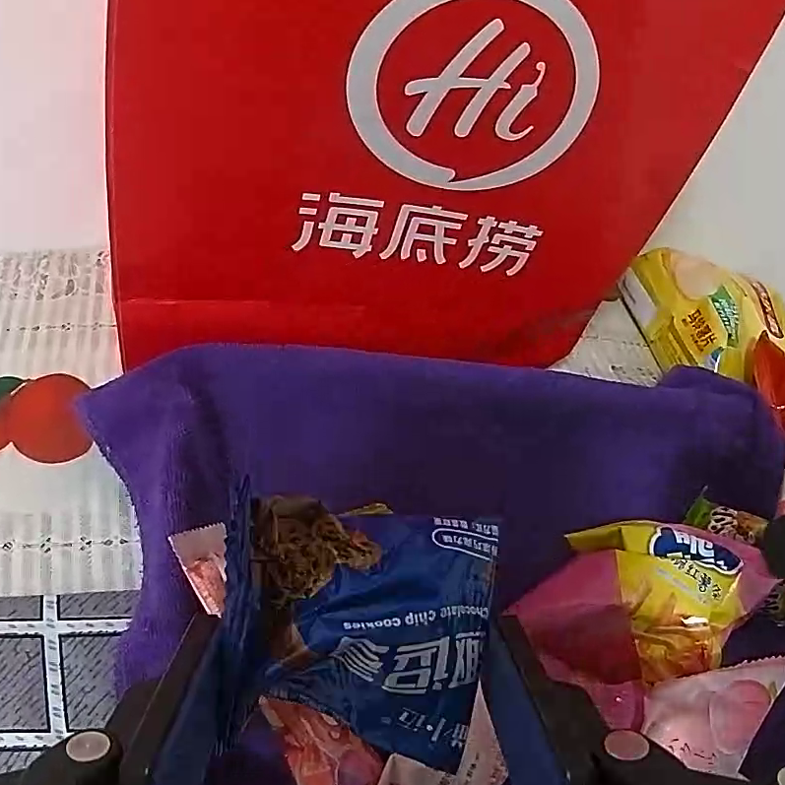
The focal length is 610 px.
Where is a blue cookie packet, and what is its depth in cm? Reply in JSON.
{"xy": [362, 620], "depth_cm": 10.5}
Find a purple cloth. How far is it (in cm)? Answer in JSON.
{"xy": [543, 451], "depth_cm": 27.3}
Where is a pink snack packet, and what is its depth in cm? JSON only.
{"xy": [707, 718], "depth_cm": 17.3}
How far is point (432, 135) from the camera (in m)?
0.174
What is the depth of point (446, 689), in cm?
10.9
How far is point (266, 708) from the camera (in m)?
0.165
